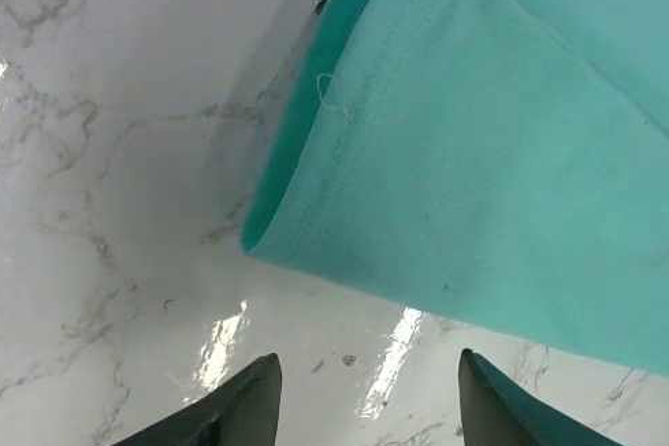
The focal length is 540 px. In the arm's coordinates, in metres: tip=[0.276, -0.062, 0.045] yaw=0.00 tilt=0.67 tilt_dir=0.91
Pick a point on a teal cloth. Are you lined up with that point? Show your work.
Teal cloth: pixel (546, 156)
Spot straight below the gripper: (318, 322)
Gap right in the image ≈ 0.090 m
Gap up in the image ≈ 0.051 m
Image right, in the arm's axes = (cos(yaw), sin(yaw)) = (cos(0.00), sin(0.00)) = (1.000, 0.000)
Image up, in the arm's axes = (-sin(yaw), cos(yaw)) = (0.000, 1.000)
Move = gap right × image right + gap up × image up = 0.090 × (1.000, 0.000) + 0.051 × (0.000, 1.000) = (0.090, 0.051) m
Target = tip + move = (0.276, -0.062) + (0.090, 0.051) = (0.366, -0.011) m
Length of the move = √(0.090² + 0.051²) = 0.103 m
Lined up (within 0.02 m)? 0.103 ≥ 0.02, so no
